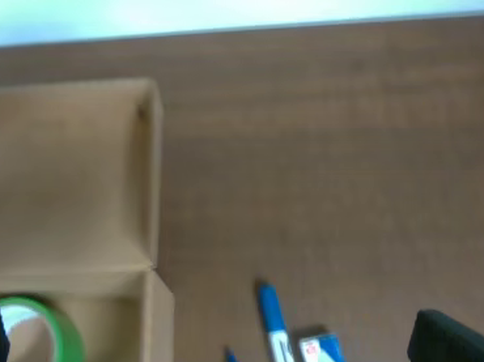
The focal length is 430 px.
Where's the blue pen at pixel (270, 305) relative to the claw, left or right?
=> Measured against the claw, the blue pen at pixel (270, 305) lies right.
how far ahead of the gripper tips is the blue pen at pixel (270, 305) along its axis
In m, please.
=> Depth-wise, along the approach, the blue pen at pixel (270, 305) lies in front of the fingers by 0.211 meters.
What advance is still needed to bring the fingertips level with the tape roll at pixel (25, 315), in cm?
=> The along-axis distance from the fingertips to the tape roll at pixel (25, 315) works out to 21.1 centimeters.
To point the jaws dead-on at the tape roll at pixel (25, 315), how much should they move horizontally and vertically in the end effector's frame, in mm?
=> To center the tape roll at pixel (25, 315) on the tool axis, the gripper moves 162 millimeters to the left and 198 millimeters down.
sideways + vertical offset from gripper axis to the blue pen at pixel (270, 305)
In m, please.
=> The sideways and vertical offset from the gripper's axis to the blue pen at pixel (270, 305) is 0.050 meters to the right and 0.183 meters down.
